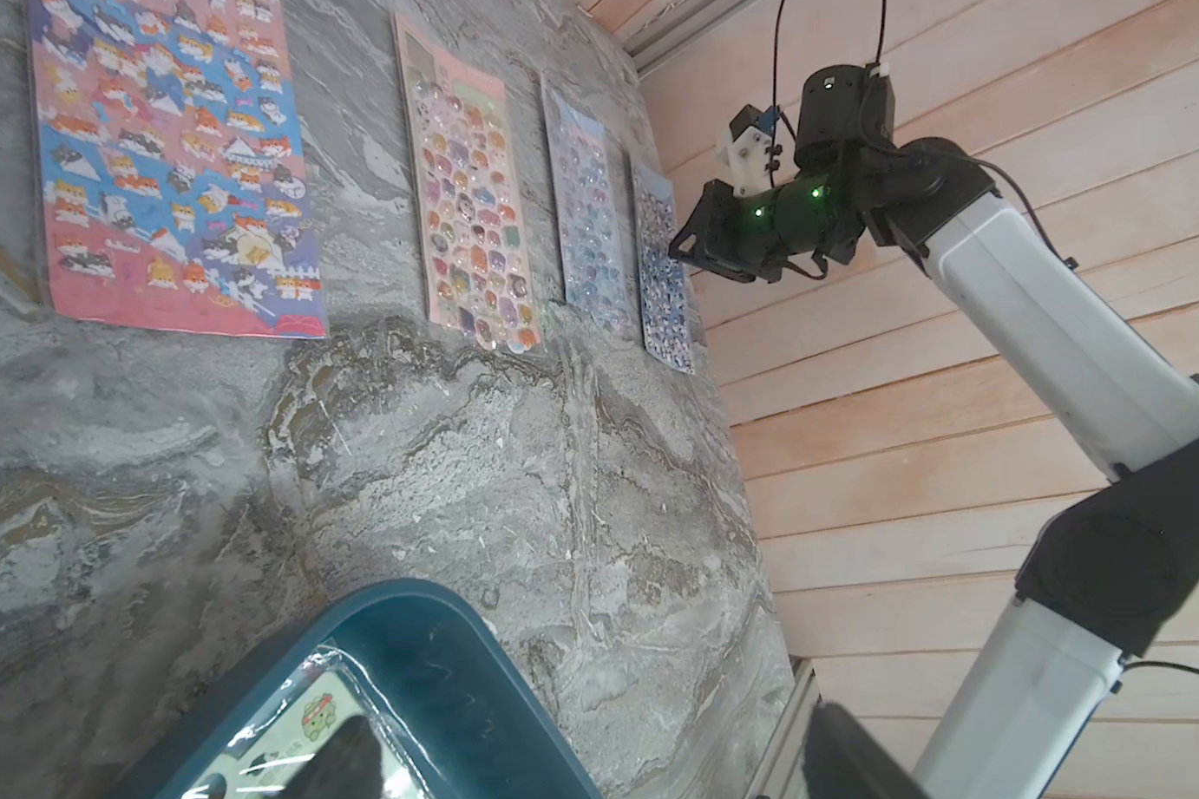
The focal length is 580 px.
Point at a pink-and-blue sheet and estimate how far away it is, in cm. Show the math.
Position in the image: (165, 124)
Endpoints: (36, 114), (293, 95)
Span in the image = √((293 − 36)² + (114 − 95)²) = 258 px
Physical span ≈ 9.9 cm
Distance = focal length × physical span ÷ span in the image = 580 × 9.9 ÷ 258 = 22.3 cm
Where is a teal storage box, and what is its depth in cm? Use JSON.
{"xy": [496, 708], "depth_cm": 23.8}
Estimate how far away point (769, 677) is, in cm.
59.0
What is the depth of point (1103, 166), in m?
0.523
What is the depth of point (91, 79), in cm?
21.6
